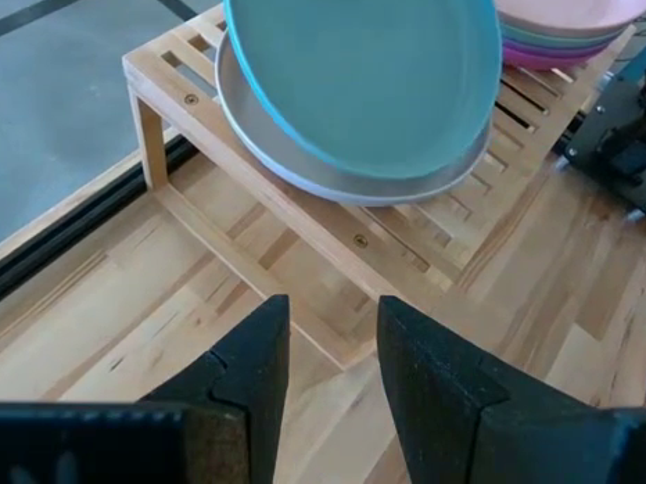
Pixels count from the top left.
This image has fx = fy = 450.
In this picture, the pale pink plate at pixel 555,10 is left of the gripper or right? Right for the pale pink plate at pixel 555,10.
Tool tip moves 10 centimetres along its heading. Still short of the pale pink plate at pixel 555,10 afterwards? yes
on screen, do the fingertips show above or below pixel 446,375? In the frame, the fingertips are above pixel 446,375.
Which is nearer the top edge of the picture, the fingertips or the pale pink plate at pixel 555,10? The pale pink plate at pixel 555,10 is closer to the top edge than the fingertips.
